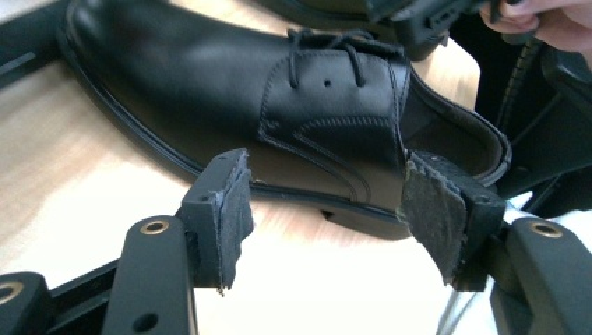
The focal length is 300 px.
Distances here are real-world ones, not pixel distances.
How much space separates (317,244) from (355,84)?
113 mm

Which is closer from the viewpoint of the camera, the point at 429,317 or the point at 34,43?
the point at 34,43

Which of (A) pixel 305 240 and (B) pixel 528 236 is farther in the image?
(A) pixel 305 240

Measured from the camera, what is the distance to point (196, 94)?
0.555ft

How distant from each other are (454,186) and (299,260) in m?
0.141

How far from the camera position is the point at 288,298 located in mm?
189

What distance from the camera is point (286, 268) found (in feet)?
0.645

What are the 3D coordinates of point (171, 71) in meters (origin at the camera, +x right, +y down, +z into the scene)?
(-0.071, -0.054, 0.171)

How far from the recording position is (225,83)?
168 mm

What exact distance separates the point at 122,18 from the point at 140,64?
0.105 ft

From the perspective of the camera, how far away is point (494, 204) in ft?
0.233

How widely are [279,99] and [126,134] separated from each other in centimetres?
10.0

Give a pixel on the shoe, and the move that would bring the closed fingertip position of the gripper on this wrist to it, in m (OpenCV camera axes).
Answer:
(245, 90), offset (-0.038, -0.045, 0.056)

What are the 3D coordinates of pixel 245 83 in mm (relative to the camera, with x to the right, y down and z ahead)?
(-28, -47, 168)

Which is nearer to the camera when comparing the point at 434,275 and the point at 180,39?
the point at 180,39

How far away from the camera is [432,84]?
0.374 metres

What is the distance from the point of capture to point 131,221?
0.171 meters

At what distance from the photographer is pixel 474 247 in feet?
0.247
